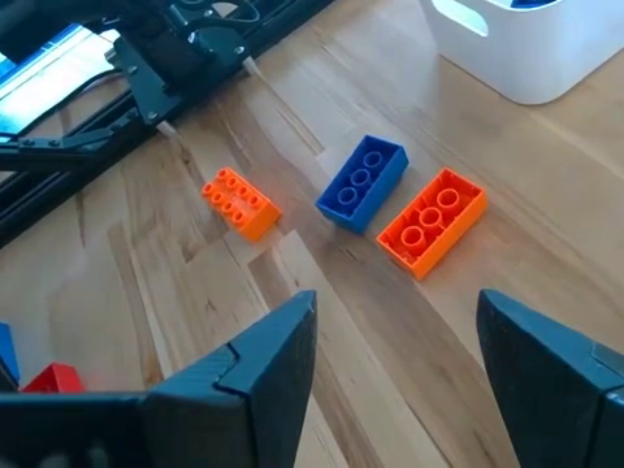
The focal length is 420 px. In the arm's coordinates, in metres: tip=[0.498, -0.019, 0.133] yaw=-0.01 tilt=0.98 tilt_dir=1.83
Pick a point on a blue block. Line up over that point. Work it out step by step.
Blue block: pixel (360, 187)
Spot straight below the gripper: (481, 403)
Offset right in the image ≈ -0.056 m
Offset up in the image ≈ 0.137 m
Image right, in the arm's axes = (cos(yaw), sin(yaw)) = (cos(-0.01), sin(-0.01)) = (1.000, -0.010)
Image up, in the arm's axes = (-sin(yaw), cos(yaw)) = (0.010, 1.000)
Move = offset right × image right + offset up × image up = -0.056 × (1.000, -0.010) + 0.137 × (0.010, 1.000) = (-0.055, 0.138) m
Target = tip + move = (0.498, -0.019) + (-0.055, 0.138) = (0.443, 0.119) m
Distance to move = √((-0.055)² + 0.138²) = 0.149 m
Lined up before moving (within 0.02 m)? 0.149 ≥ 0.02, so no
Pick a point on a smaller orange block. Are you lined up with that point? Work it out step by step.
Smaller orange block: pixel (247, 209)
Spot straight below the gripper: (481, 403)
Offset right in the image ≈ -0.144 m
Offset up in the image ≈ 0.140 m
Image right, in the arm's axes = (cos(yaw), sin(yaw)) = (cos(-0.01), sin(-0.01)) = (1.000, -0.010)
Image up, in the arm's axes = (-sin(yaw), cos(yaw)) = (0.010, 1.000)
Move = offset right × image right + offset up × image up = -0.144 × (1.000, -0.010) + 0.140 × (0.010, 1.000) = (-0.143, 0.141) m
Target = tip + move = (0.498, -0.019) + (-0.143, 0.141) = (0.355, 0.122) m
Distance to move = √((-0.143)² + 0.141²) = 0.201 m
Lined up (within 0.02 m)? 0.201 ≥ 0.02, so no
